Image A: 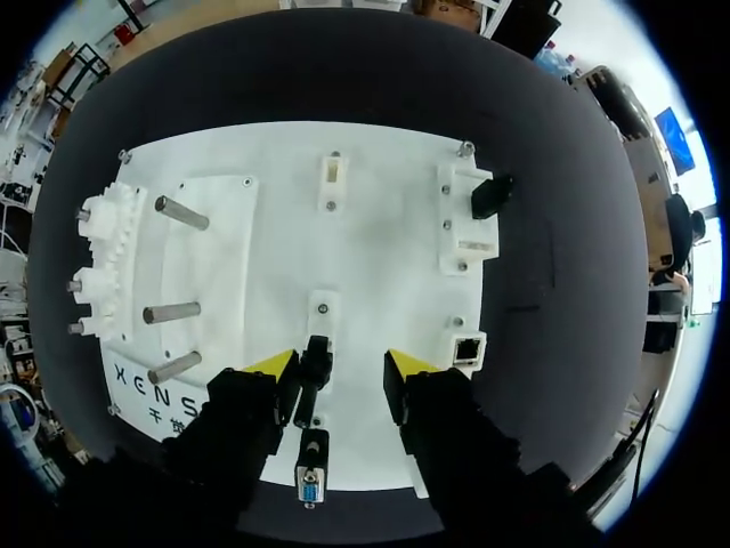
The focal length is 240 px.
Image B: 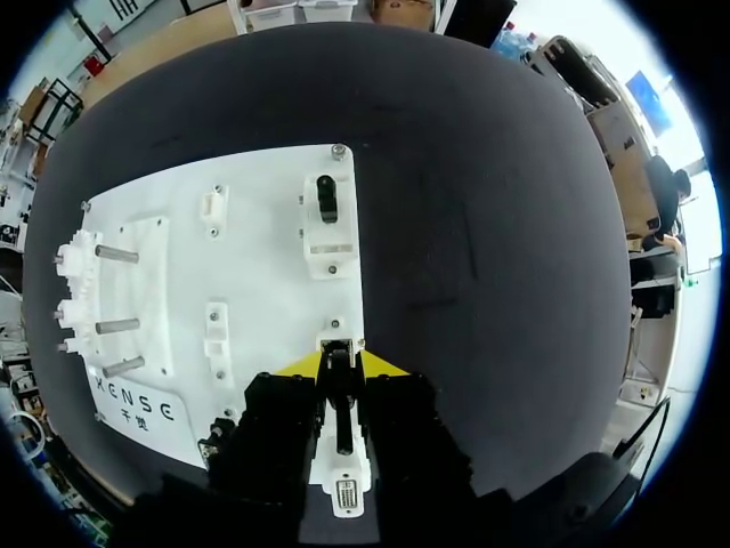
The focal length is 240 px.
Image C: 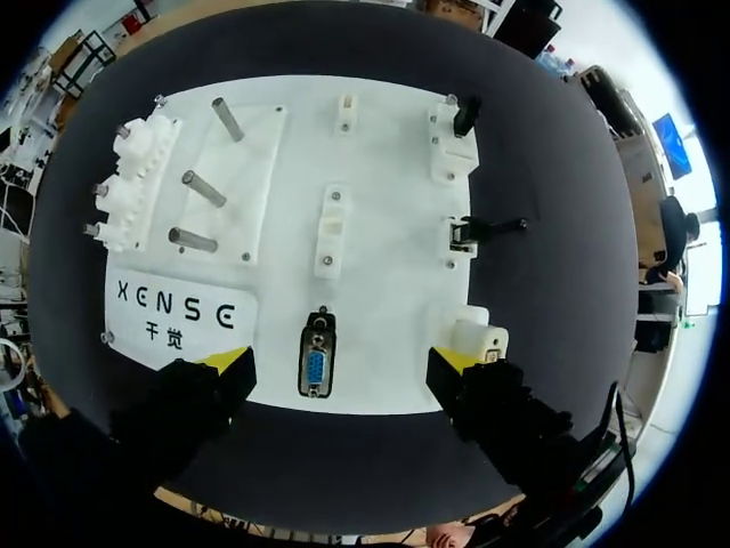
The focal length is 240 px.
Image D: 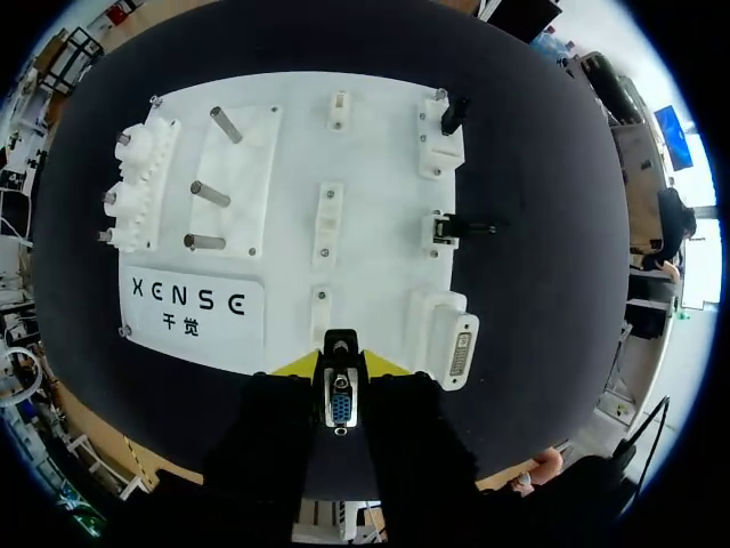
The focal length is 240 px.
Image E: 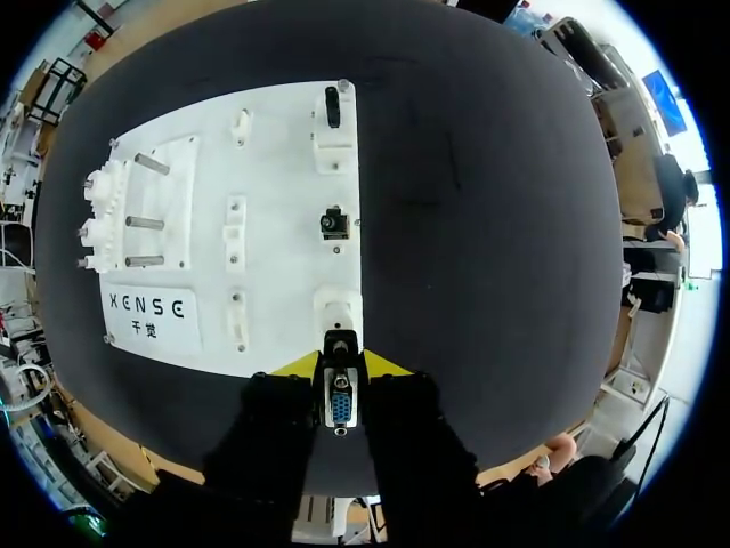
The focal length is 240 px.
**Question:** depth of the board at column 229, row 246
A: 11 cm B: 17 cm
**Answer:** B

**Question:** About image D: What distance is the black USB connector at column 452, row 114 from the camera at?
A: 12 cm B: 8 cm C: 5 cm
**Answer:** A

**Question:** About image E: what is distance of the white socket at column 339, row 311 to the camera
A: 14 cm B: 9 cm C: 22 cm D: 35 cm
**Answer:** A

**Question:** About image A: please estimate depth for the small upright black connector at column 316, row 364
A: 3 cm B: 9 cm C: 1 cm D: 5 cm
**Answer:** B

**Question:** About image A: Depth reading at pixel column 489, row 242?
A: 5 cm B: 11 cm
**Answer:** B

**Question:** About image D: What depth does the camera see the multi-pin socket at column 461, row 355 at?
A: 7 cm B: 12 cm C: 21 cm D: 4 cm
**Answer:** B

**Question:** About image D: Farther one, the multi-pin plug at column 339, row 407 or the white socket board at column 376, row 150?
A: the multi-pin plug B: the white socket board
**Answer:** B

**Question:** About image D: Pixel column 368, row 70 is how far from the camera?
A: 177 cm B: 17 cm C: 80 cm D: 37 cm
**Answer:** B

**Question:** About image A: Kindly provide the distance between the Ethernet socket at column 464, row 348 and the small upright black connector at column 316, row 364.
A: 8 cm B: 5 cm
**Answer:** A

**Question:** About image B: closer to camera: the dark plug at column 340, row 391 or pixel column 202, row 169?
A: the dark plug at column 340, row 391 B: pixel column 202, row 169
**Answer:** A

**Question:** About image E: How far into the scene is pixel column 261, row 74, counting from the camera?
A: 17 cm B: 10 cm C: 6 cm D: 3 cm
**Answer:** A

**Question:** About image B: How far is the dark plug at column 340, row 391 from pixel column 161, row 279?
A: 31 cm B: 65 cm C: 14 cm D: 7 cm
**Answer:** C

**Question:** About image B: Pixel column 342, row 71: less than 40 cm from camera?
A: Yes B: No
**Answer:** A

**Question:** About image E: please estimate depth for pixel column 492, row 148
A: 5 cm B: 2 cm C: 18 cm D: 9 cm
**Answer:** C

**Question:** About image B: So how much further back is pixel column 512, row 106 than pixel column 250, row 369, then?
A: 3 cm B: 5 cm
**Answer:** B

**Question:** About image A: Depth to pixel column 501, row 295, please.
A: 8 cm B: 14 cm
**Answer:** B

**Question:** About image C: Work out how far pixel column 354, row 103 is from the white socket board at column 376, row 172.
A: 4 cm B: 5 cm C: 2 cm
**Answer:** B

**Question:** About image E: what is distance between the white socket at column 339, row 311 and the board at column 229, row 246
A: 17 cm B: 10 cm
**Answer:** B

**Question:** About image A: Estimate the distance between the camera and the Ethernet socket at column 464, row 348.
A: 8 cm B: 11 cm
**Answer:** B

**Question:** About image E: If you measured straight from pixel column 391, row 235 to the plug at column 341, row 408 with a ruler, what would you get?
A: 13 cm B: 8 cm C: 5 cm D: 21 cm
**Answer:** A

